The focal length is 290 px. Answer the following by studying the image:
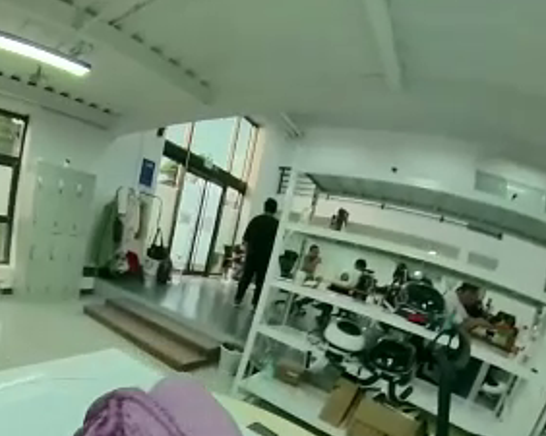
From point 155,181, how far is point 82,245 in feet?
6.480

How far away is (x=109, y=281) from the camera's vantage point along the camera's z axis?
3.986 metres

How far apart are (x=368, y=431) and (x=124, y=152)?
4852mm

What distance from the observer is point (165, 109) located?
145.42 inches

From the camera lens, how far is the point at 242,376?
2.137 m

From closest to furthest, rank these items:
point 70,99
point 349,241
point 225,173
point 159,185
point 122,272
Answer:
point 349,241 < point 70,99 < point 122,272 < point 159,185 < point 225,173

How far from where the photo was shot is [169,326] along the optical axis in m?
2.879

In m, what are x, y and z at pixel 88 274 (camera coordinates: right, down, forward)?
(-2.869, 0.761, 3.952)

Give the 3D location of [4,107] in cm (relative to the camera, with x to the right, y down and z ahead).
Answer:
(-317.7, -176.0, 284.1)

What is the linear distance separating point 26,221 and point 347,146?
670.6 cm

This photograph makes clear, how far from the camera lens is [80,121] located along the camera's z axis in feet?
12.486

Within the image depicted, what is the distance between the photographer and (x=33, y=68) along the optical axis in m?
2.706

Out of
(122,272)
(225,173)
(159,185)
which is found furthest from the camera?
(225,173)

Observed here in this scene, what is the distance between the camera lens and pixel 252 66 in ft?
9.557

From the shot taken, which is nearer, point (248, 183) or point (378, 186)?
point (378, 186)

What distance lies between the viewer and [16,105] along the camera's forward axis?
9.777 feet

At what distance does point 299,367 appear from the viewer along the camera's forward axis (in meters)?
2.392

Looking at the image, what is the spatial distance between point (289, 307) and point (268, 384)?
29.65 inches

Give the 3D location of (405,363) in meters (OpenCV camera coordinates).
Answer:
(0.914, 0.849, 1.810)

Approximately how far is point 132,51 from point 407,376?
3.264 m

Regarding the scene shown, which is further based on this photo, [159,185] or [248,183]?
[248,183]

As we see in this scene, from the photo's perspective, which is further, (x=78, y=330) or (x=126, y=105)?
(x=126, y=105)

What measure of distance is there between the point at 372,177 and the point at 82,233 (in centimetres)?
353.2
